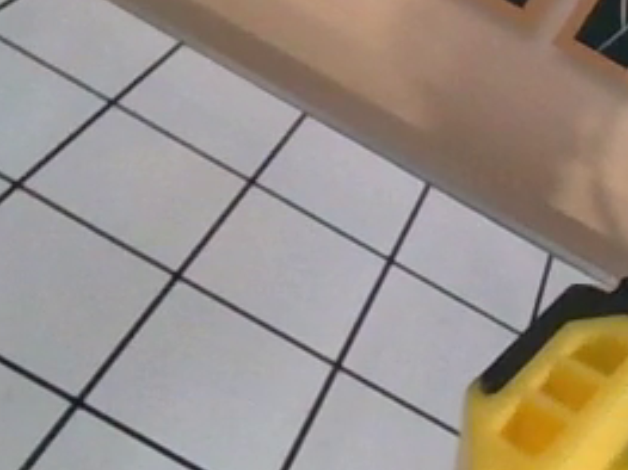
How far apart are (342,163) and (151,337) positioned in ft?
0.696

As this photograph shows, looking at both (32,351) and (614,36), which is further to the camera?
(614,36)

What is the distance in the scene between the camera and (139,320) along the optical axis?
0.494 metres

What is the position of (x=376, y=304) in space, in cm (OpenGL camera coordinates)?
(3.8, -4.1, -56.3)

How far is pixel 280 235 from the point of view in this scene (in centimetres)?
57.5

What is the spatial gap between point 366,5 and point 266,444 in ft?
1.194

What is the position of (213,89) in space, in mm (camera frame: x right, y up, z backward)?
(-67, 99, -651)

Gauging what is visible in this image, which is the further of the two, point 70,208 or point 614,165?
point 614,165

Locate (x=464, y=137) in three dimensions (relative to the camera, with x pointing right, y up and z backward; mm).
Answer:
(118, 76, -730)

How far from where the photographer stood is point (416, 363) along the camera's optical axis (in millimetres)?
542

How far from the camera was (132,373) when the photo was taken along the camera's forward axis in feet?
1.542

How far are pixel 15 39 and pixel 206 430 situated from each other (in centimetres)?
29.6

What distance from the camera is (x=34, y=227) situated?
512mm

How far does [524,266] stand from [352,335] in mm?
162

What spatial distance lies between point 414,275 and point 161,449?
0.694 ft

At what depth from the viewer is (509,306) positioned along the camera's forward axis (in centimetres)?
60.6

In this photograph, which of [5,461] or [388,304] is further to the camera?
[388,304]

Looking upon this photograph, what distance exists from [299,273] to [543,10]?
266mm

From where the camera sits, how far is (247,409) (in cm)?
48.0

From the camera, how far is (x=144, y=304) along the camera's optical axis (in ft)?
1.649

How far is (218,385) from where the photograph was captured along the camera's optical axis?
483 mm

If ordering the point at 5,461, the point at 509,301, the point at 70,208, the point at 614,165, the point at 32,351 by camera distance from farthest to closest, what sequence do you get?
the point at 614,165 > the point at 509,301 > the point at 70,208 > the point at 32,351 > the point at 5,461

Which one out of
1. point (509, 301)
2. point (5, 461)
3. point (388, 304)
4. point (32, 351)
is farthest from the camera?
point (509, 301)
